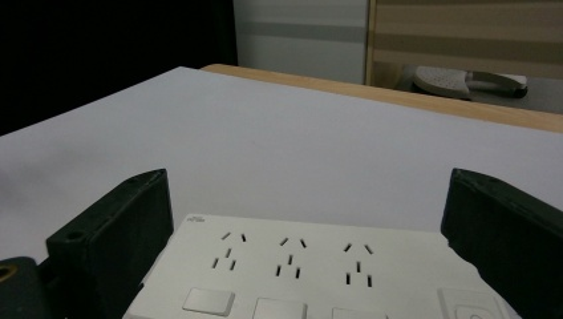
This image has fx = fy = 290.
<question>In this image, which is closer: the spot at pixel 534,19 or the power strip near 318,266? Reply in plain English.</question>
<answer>The spot at pixel 534,19 and the power strip near 318,266 differ in depth, and the closer of them is the power strip near 318,266.</answer>
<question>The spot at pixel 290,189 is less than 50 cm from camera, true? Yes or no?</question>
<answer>Yes</answer>
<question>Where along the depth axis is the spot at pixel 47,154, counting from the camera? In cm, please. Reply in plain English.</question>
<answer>Relative to the camera, the spot at pixel 47,154 sits at a depth of 39.3 cm.</answer>
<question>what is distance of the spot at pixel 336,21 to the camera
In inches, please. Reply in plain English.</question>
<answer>The spot at pixel 336,21 lies at roughly 53.8 in from the camera.</answer>
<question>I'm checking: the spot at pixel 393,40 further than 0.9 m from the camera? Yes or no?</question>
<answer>Yes</answer>
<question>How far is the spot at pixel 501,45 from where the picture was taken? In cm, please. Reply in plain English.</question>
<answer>The spot at pixel 501,45 sits 114.2 cm from the camera.</answer>
